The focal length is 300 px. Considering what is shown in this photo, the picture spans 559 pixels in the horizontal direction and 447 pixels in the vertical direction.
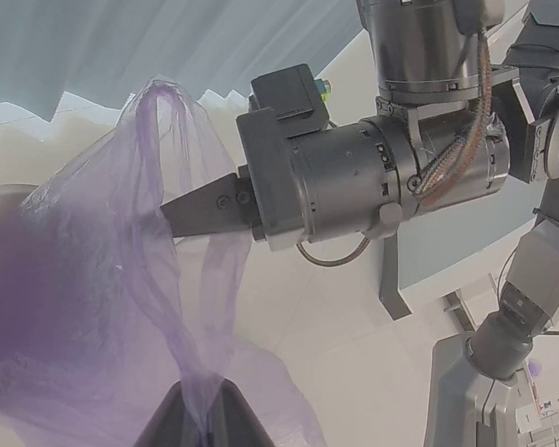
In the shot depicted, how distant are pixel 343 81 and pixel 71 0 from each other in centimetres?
187.9

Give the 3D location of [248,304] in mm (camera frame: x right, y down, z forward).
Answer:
(-71, 198, 724)

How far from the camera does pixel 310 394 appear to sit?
0.72 meters

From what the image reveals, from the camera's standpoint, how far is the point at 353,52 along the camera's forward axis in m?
1.86

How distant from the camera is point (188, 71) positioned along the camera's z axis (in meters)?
0.82

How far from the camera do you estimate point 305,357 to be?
777mm

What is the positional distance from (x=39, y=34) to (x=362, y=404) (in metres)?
1.25

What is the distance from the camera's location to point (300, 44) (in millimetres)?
1282

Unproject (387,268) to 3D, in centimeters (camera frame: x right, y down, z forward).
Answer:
(54.3, 21.8, 150.2)

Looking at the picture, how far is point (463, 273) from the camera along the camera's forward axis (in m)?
1.16

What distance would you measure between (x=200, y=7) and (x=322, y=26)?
0.87m

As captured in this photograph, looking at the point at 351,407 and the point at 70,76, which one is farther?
the point at 351,407

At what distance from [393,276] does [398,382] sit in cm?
47.3

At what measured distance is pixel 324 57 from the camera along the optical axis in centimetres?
175.3

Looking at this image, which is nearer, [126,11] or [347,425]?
[126,11]

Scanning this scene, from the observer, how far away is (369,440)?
2.642 ft

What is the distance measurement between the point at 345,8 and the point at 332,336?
54.76 inches

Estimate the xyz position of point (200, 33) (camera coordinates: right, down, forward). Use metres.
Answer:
(-0.182, -0.505, 0.694)

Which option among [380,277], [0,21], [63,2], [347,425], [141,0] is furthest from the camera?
[380,277]

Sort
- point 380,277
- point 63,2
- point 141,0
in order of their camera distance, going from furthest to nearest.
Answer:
point 380,277 > point 141,0 > point 63,2

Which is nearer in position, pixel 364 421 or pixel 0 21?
pixel 0 21

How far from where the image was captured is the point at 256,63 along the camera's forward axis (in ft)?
3.74

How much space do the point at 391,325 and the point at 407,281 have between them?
0.661 feet
